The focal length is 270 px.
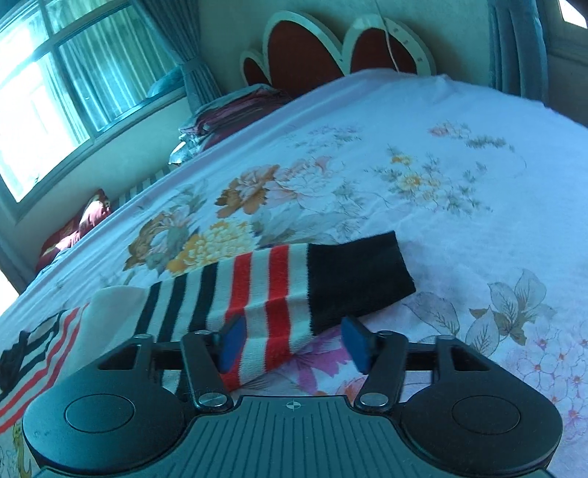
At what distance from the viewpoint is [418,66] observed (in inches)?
25.20

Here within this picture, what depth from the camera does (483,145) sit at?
27.3cm

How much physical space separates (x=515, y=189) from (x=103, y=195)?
1927 millimetres

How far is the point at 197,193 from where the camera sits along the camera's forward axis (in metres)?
0.417

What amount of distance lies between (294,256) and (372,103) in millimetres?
393

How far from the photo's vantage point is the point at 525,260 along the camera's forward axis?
0.161 m

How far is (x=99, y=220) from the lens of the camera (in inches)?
47.61

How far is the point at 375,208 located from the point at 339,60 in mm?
973

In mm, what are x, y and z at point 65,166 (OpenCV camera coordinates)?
(-1580, -602, 1331)

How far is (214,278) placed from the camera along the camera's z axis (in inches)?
10.15

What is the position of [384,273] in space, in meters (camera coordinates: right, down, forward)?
(0.064, 0.014, 0.188)

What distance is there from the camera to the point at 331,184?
311 mm

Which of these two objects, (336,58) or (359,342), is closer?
(359,342)

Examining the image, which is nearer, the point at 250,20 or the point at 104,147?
the point at 250,20

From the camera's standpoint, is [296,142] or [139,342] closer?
[139,342]

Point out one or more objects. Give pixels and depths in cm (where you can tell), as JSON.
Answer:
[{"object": "curtain", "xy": [518, 48]}, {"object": "floral sheet", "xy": [423, 177], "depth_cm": 26.9}]

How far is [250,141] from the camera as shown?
495mm

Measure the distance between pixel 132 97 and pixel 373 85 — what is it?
180.0 centimetres
